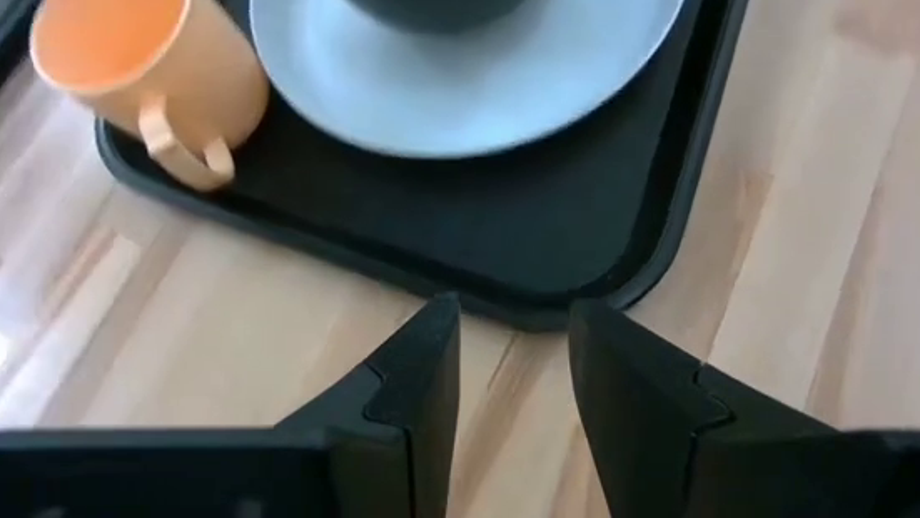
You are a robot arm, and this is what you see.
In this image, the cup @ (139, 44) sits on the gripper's left.
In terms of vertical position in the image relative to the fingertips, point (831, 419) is further down.
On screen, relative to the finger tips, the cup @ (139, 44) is higher.
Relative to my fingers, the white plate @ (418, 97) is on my left.
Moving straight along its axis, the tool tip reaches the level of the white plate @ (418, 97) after 22.1cm.
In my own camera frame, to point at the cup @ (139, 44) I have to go up.
